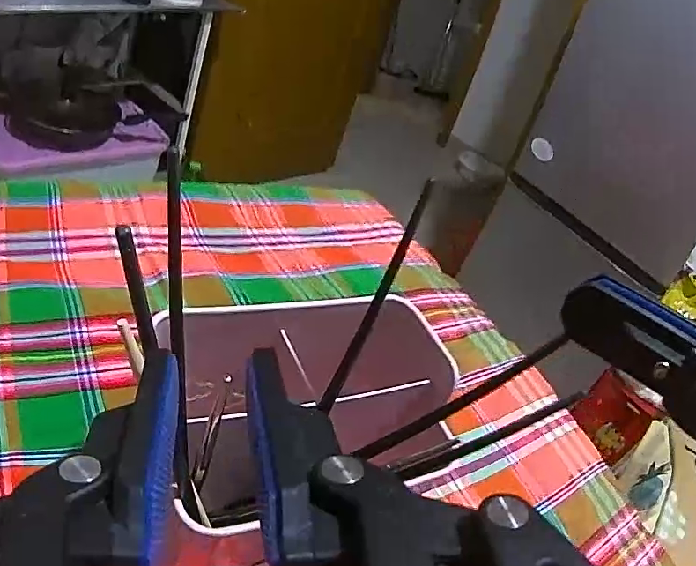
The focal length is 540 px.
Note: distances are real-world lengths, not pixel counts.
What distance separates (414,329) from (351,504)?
0.739ft

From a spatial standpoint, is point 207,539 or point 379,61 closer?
point 207,539

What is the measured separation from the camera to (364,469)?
85 mm

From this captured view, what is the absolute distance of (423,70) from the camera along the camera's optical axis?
384.7 centimetres

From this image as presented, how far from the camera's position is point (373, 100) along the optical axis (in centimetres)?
339.9

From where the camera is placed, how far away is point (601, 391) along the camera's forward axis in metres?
1.365

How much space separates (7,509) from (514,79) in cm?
317.2

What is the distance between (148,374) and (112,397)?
251 millimetres

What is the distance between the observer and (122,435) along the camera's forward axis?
0.088 metres

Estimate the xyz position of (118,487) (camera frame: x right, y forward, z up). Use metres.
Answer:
(-0.034, 0.075, -0.033)

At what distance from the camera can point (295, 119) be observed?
198.6 centimetres

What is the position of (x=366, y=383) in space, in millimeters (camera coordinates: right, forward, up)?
(12, 318, -59)

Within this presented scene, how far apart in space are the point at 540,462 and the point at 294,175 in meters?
1.939

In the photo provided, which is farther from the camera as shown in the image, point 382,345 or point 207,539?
point 382,345

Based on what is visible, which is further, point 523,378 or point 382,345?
point 523,378

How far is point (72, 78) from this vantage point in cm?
133.6

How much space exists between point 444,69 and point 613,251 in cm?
306.7

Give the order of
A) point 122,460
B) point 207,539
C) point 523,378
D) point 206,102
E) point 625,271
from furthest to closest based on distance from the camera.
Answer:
1. point 206,102
2. point 625,271
3. point 523,378
4. point 207,539
5. point 122,460

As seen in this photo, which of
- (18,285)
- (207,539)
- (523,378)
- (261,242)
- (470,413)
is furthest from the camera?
(261,242)

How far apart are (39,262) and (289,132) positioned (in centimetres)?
170.7

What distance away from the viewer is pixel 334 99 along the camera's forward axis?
211.1 cm

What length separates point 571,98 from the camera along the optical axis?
3.684ft

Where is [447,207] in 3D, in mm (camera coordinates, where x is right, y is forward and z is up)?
(482, 2533, 343)
